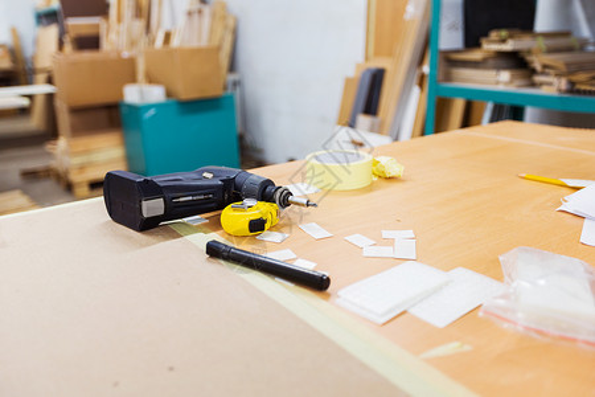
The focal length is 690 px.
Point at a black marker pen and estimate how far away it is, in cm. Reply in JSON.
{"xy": [269, 265], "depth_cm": 75.4}
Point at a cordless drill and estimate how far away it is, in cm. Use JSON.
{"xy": [185, 193], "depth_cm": 86.2}
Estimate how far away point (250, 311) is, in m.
0.69
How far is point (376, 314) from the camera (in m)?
0.68
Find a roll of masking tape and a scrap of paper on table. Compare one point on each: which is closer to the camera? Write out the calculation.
Roll of masking tape: at (339, 170), depth ≈ 98.3 cm
Scrap of paper on table: at (392, 290), depth ≈ 71.4 cm
Comparison: 71.4 < 98.3
Closer to the camera: scrap of paper on table
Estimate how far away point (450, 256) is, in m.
0.78
